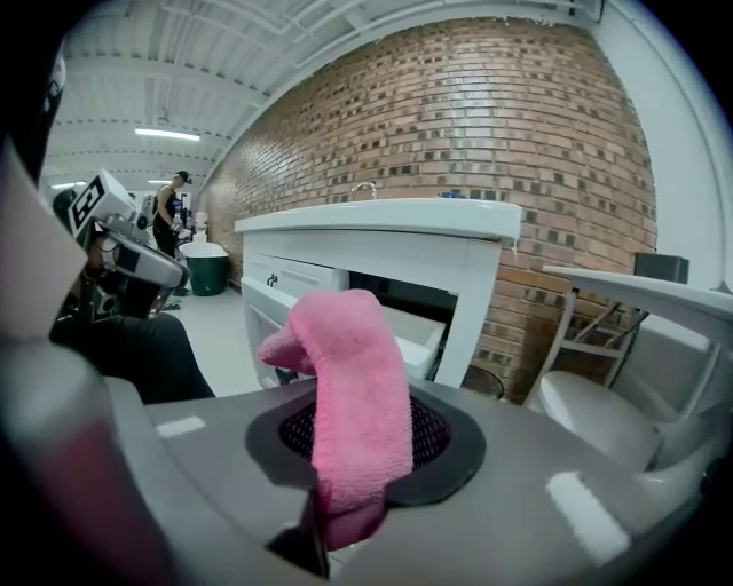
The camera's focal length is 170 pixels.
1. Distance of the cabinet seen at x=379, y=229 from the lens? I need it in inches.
12.9 inches
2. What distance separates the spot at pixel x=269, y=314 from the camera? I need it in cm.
19.3 centimetres
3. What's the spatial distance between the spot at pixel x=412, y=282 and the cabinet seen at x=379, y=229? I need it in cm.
12.1 centimetres
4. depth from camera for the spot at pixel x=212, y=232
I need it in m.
2.765 metres
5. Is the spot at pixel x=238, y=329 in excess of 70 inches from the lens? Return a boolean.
False
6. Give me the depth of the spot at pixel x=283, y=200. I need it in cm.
124.3 centimetres
